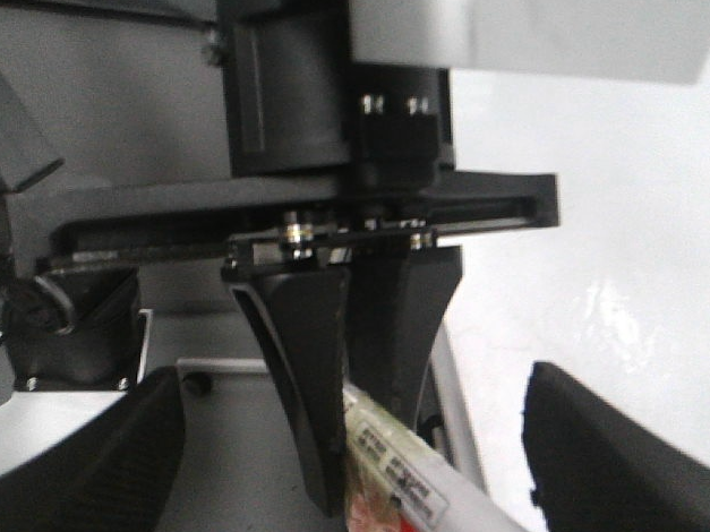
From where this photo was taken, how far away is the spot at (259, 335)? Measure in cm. About 15.8 centimeters
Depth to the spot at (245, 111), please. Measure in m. About 0.132 meters
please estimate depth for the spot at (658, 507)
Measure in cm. About 6.6 centimeters
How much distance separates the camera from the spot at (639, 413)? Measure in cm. About 34.8 centimeters
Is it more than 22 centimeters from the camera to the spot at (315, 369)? No
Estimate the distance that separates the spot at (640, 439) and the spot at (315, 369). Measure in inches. About 3.1 inches
